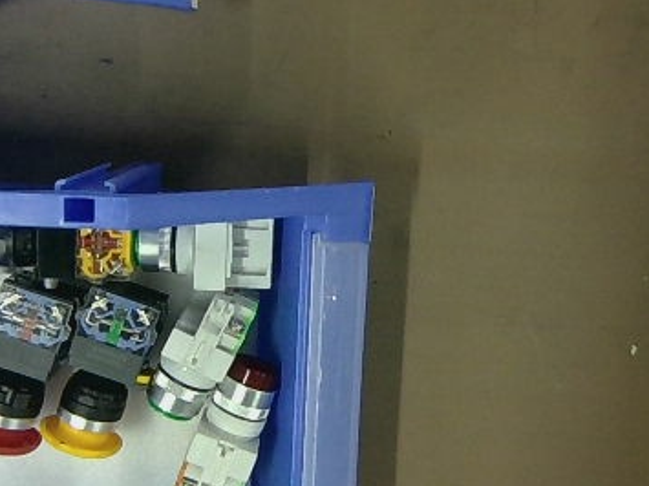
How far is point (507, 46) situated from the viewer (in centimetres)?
41.9

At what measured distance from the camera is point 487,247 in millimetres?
438

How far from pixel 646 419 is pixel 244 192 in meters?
0.269

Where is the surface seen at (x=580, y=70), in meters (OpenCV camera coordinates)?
(0.128, -0.087, 0.423)

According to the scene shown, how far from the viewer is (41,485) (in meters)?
0.427

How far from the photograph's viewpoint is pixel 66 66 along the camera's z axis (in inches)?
16.29

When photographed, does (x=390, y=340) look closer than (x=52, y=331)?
No

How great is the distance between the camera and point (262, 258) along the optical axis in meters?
0.384

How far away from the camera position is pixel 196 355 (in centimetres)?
37.4

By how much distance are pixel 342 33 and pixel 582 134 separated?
0.132 m

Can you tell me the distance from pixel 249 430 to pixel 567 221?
0.193 metres

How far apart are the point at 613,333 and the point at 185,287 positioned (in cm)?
22.6

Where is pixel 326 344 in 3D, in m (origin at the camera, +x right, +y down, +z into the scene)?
(0.001, 0.045, 0.380)

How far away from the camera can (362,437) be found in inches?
17.91

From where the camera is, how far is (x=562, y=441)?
45.9cm

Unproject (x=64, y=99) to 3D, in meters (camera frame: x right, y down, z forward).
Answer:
(-0.128, -0.071, 0.417)

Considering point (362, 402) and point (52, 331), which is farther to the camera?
point (362, 402)

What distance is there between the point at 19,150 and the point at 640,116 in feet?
1.027

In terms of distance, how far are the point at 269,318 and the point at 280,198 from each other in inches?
3.18

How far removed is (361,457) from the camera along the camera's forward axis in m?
0.457
